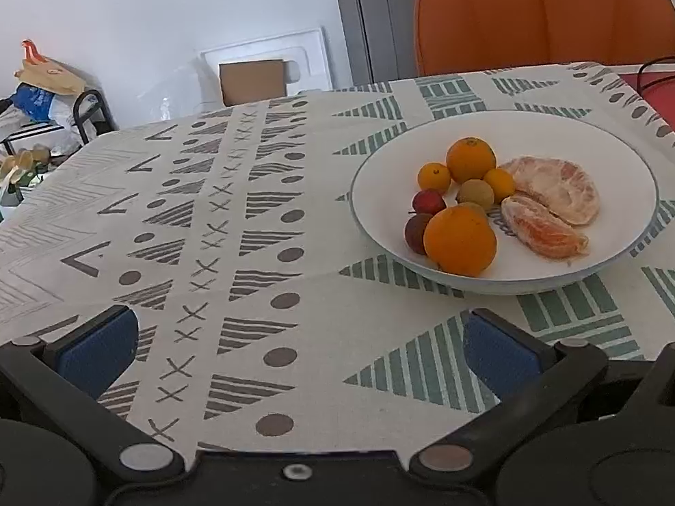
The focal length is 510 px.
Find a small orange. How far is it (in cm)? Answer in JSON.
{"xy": [459, 238], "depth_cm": 27.2}
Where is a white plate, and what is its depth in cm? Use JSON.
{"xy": [384, 189], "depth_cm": 35.5}
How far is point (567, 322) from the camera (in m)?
0.25
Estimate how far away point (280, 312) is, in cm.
30.9
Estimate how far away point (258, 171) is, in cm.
45.9
